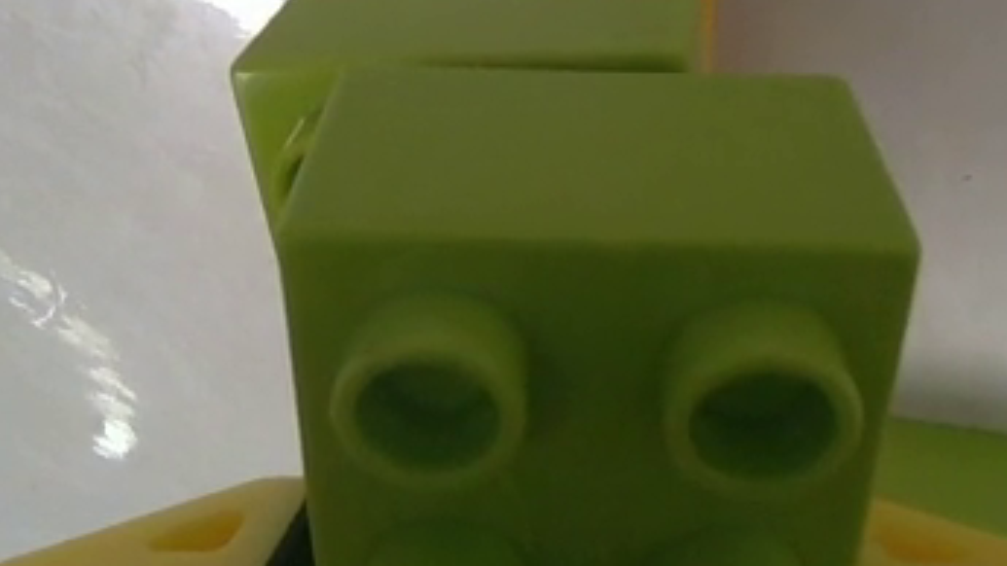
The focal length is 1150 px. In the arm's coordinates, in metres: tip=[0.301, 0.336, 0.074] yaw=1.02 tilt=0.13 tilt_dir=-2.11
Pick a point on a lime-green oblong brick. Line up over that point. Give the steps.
Lime-green oblong brick: at (593, 264)
Going straight down, the gripper lands at: (559, 529)
Gap right in the image ≈ 0.004 m
Gap up in the image ≈ 0.038 m
Image right, in the arm's axes = (cos(yaw), sin(yaw)) = (cos(1.02), sin(1.02)) = (0.523, 0.852)
Image up, in the arm's axes = (-sin(yaw), cos(yaw)) = (-0.852, 0.523)
Move = gap right * image right + gap up * image up = 0.004 * (0.523, 0.852) + 0.038 * (-0.852, 0.523) = (-0.030, 0.023) m
New position = tip + move = (0.301, 0.336) + (-0.030, 0.023) = (0.271, 0.359) m
Distance to move = sqrt((-0.030)^2 + 0.023^2) = 0.038 m
Lined up already (within 0.02 m)? 0.038 >= 0.02, so no
